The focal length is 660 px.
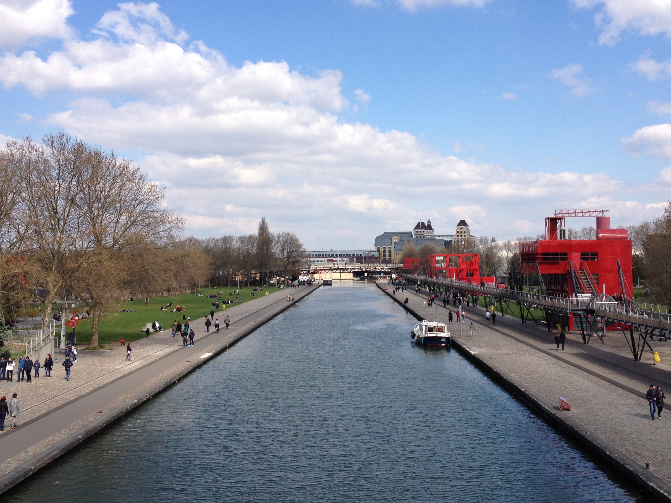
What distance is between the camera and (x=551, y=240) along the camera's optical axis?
193ft

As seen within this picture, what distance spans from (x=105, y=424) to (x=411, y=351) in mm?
27772

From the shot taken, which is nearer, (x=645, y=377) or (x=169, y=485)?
(x=169, y=485)

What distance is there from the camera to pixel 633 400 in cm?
2743

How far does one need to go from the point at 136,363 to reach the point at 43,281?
9.79 meters

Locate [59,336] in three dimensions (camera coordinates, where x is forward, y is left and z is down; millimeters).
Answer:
(49003, 19682, 6019)

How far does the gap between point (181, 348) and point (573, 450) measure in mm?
31781

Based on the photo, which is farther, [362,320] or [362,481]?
[362,320]

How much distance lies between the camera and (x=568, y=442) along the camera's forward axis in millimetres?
23604

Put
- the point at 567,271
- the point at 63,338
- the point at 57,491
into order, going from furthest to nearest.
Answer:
the point at 567,271 → the point at 63,338 → the point at 57,491

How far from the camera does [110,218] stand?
1895 inches

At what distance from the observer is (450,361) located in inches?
1768

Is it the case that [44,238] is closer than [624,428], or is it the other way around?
[624,428]

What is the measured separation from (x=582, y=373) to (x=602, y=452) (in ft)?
47.1

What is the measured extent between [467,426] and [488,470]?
18.5 ft

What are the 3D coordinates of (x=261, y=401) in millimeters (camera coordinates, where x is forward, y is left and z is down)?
(32030, 3490, 7128)

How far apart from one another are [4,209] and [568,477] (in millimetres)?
44102

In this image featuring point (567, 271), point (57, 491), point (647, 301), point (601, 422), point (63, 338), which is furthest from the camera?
point (647, 301)

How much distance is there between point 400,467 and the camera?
71.2 ft

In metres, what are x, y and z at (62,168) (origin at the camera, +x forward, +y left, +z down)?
(46.83, 18.78, -5.75)

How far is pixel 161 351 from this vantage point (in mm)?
46119

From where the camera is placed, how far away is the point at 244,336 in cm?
5873

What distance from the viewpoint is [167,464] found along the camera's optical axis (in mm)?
22537
